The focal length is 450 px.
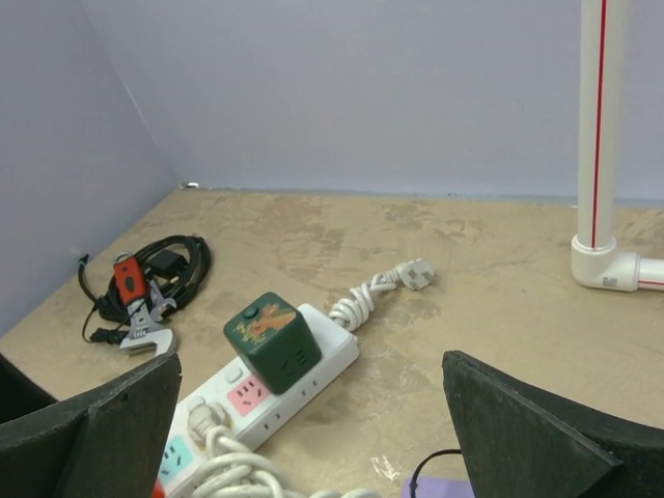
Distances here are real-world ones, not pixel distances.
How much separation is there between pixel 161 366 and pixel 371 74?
52.3cm

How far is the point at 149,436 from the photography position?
0.086 metres

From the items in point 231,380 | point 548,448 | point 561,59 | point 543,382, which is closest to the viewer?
point 548,448

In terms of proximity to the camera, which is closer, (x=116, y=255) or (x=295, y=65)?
(x=295, y=65)

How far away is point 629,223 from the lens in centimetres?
45.6

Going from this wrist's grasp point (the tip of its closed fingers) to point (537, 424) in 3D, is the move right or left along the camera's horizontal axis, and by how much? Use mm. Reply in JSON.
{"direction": "right", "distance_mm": 36}

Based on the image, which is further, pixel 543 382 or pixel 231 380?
pixel 231 380

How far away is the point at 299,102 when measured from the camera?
0.639m

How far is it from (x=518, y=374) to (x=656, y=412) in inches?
3.63

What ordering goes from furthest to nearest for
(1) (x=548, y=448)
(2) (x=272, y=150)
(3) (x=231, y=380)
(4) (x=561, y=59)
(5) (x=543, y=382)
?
(2) (x=272, y=150) > (4) (x=561, y=59) > (3) (x=231, y=380) > (5) (x=543, y=382) > (1) (x=548, y=448)

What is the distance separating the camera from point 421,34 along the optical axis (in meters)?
0.498

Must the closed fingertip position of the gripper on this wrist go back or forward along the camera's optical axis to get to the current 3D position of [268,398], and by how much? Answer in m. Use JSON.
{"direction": "forward", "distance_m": 0.234}

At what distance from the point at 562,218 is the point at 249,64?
455 mm

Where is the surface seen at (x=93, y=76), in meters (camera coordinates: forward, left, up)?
(0.757, 0.408, 0.295)

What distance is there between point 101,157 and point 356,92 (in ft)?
1.576

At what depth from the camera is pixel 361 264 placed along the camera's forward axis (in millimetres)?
532

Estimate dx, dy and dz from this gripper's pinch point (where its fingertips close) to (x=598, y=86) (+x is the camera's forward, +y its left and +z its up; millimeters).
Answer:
(144, -176, 132)

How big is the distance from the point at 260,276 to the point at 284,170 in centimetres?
24.3

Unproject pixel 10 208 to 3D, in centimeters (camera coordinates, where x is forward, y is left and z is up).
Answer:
(67.0, 49.2, 6.3)

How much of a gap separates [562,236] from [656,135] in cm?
13.1

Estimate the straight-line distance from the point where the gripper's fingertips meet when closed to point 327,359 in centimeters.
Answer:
25.8

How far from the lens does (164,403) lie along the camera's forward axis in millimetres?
96

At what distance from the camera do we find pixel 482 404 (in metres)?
0.088

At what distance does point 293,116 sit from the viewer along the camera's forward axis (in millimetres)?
662

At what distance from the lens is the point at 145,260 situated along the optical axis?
664mm

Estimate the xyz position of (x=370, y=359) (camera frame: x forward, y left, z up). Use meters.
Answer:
(0.424, -0.036, -0.104)

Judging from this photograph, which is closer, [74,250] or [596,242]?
[596,242]
